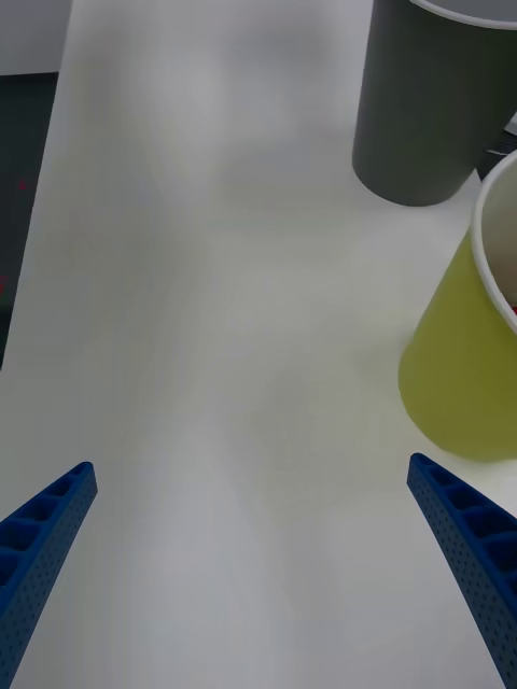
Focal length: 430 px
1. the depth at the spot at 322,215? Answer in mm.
~555 millimeters.
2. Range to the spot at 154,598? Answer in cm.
~37 centimeters.
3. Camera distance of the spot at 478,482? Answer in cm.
~41 centimeters.
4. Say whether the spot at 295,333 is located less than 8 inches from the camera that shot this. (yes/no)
No.
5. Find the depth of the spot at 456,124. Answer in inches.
~17 inches.
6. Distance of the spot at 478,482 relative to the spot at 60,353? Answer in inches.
~18 inches.
